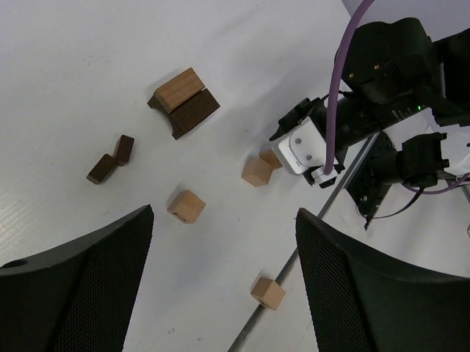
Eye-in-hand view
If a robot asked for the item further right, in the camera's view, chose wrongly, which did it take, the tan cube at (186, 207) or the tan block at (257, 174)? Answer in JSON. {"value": "the tan cube"}
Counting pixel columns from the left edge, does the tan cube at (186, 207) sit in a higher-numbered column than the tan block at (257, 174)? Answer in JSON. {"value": "no"}
